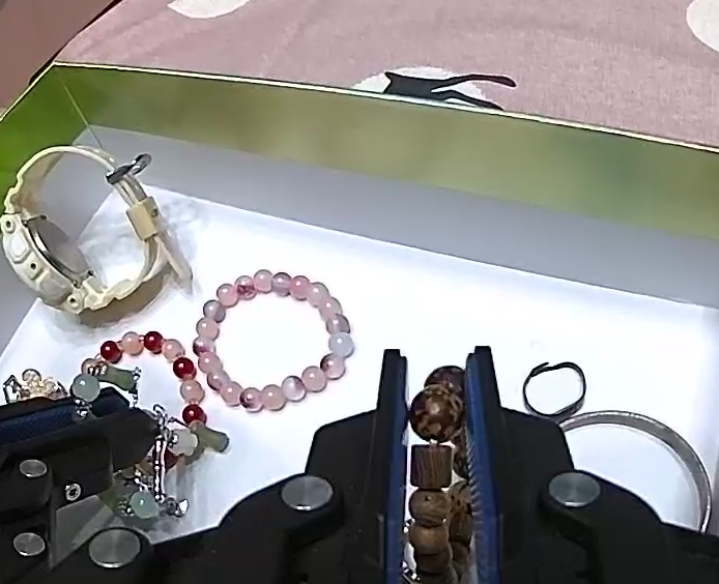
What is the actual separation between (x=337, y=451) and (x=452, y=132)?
10.9 centimetres

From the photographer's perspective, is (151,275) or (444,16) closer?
(151,275)

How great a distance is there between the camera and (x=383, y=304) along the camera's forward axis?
0.732 ft

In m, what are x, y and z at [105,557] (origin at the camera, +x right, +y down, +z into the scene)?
(-0.033, 0.034, 0.071)

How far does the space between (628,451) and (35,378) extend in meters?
0.207

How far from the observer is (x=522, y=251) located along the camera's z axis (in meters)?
0.206

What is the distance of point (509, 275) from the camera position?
217 mm

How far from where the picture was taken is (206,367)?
0.219 metres

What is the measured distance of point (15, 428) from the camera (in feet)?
0.496

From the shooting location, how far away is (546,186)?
0.177 metres

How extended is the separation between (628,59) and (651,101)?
3.1cm

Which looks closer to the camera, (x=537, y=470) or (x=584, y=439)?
(x=537, y=470)

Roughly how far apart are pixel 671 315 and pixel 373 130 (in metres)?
0.116

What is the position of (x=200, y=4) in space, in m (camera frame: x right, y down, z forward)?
(-0.106, -0.178, 0.367)

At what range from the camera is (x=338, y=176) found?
21.3cm

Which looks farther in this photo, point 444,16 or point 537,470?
point 444,16

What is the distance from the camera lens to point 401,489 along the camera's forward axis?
0.089 metres
